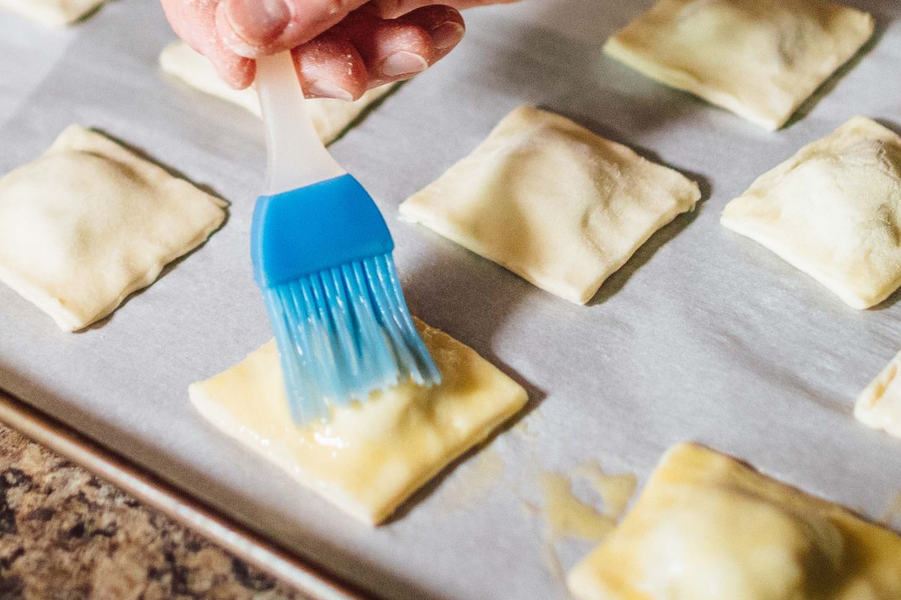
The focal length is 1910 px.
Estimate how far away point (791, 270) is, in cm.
53.0
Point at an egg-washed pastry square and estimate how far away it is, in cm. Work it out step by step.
Location: (364, 429)
Endpoints: (213, 425), (522, 406)
Span in pixels = √((522 − 213)² + (425 − 406)²) = 310 px
True span ≈ 7.8 cm
Distance from the camera = focal length × true span / span in pixels = 1910 × 7.8 / 310 = 48.1 cm
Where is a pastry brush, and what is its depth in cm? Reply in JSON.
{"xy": [306, 180], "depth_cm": 51.1}
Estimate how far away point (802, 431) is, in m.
0.488
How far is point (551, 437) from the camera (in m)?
0.490
